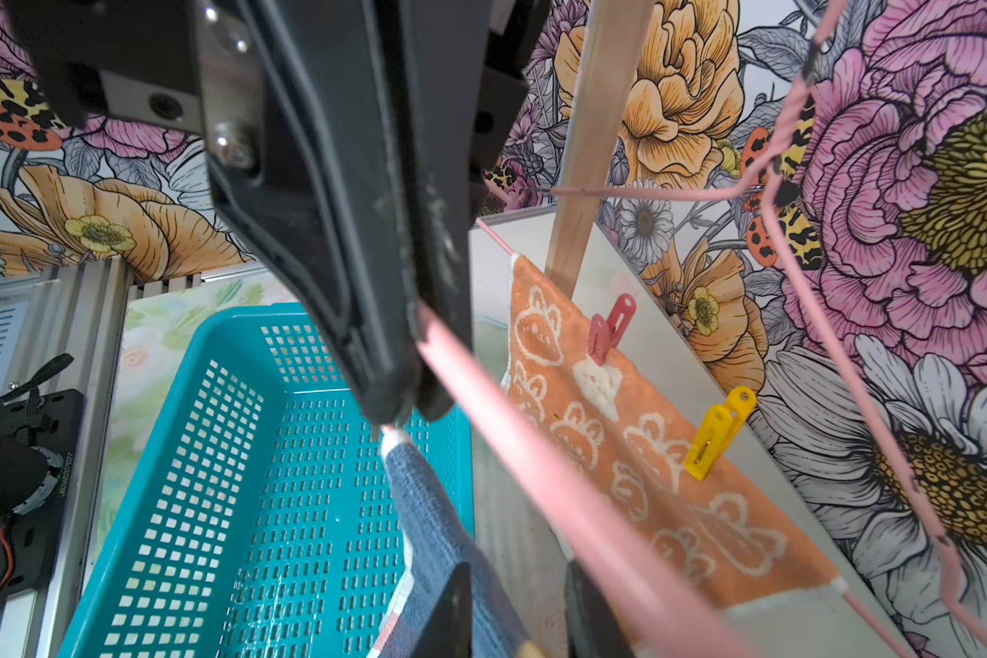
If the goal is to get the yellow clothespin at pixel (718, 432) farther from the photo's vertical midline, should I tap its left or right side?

left

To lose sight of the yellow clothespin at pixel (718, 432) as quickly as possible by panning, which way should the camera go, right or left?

left

